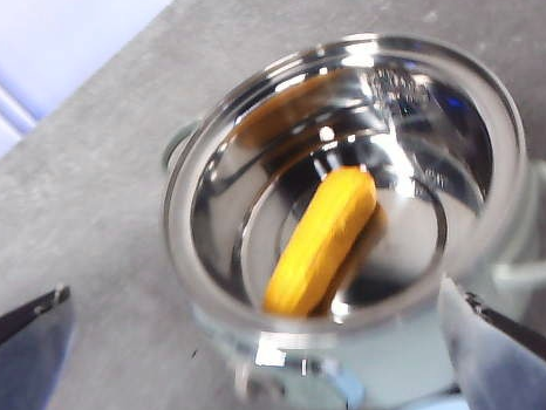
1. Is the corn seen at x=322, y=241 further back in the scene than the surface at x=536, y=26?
no
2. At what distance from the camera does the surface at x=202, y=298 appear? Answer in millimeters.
321 mm
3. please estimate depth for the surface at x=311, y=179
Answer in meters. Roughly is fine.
0.45 m
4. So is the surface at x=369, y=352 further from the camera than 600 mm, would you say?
no
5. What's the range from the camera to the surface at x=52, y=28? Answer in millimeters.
1379 mm
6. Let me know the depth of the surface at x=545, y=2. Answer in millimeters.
528 mm
